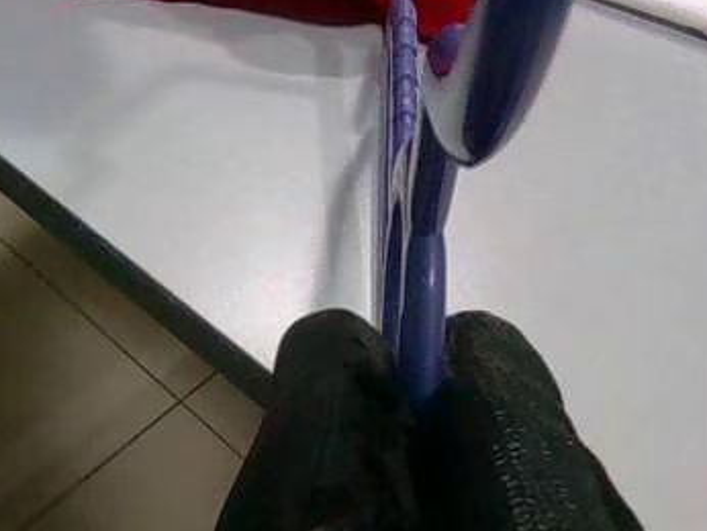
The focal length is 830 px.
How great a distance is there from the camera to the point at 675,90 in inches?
10.03

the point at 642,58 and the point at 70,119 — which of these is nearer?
the point at 70,119

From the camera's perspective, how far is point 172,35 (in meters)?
0.237

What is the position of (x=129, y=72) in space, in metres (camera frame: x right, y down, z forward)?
(-0.062, -0.053, 0.225)

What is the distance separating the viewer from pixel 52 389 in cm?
95.2

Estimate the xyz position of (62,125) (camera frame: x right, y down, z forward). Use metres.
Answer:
(-0.075, -0.036, 0.211)

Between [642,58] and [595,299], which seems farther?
[642,58]

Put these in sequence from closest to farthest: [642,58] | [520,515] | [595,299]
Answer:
[520,515], [595,299], [642,58]

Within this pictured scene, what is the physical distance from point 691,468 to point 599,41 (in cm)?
14.9

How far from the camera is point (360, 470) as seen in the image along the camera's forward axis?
0.066m

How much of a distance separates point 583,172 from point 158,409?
808mm

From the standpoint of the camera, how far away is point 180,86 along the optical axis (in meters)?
0.224

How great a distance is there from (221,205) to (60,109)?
0.053 m

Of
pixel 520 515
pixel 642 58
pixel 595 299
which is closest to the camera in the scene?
pixel 520 515

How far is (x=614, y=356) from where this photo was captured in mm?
184

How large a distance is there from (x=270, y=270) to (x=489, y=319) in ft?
0.350

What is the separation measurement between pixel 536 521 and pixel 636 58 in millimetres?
231

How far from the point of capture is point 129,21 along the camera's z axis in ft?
0.782

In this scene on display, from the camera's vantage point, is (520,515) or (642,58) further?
(642,58)

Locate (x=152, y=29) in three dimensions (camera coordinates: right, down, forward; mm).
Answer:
(-58, -68, 238)

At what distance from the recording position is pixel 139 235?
193 millimetres

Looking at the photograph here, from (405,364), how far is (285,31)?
181mm

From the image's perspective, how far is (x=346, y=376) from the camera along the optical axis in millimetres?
76
